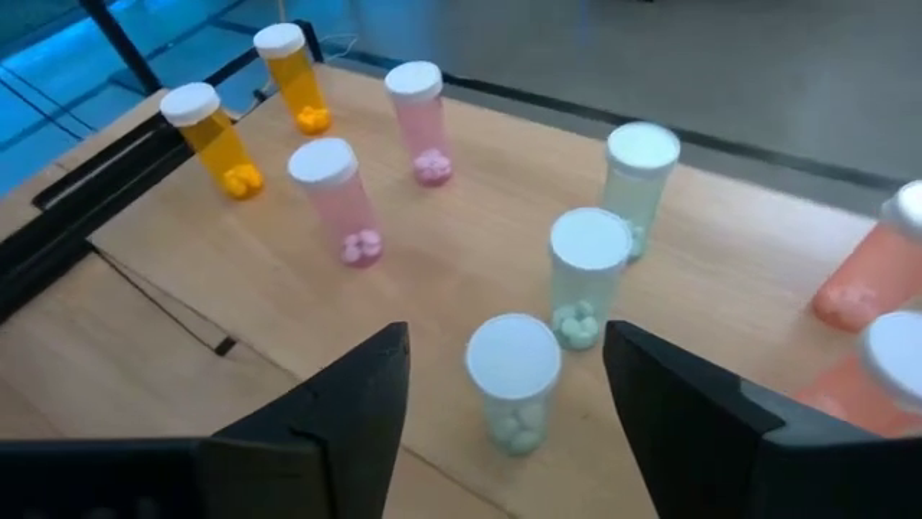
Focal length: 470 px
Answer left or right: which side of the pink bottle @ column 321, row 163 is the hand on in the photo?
right
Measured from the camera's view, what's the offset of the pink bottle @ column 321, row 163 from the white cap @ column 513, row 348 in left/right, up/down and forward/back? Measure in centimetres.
left by 7.2, up by 6.3 and forward by 5.7
